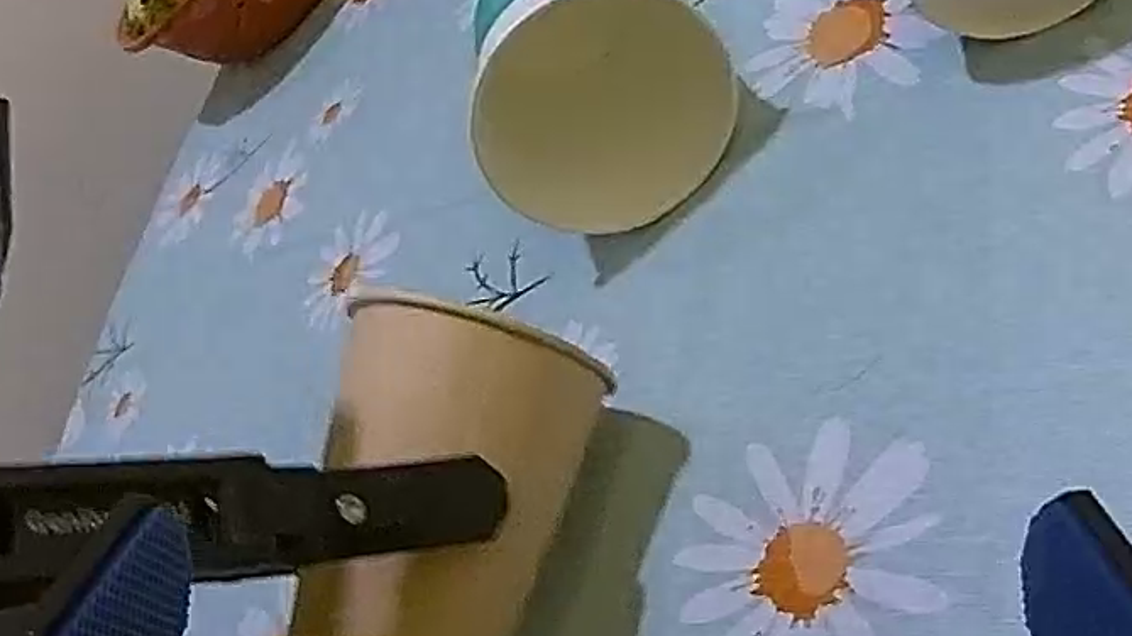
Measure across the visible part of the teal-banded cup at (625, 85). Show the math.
Real size: about 7.4 cm
Edge pixels: (472, 81), (737, 89)
Apparent size = sqrt((737 - 472)^2 + (89 - 81)^2) = 265 px
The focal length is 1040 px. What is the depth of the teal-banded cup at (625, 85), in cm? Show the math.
Depth = focal length * real size / apparent size = 1040 * 7.4 / 265 = 29.0 cm
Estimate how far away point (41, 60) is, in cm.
80.8
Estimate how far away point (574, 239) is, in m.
0.329
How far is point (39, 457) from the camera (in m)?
0.755
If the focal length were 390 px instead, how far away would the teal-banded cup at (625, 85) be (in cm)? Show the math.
Depth = focal length * real size / apparent size = 390 * 7.4 / 265 = 10.9 cm
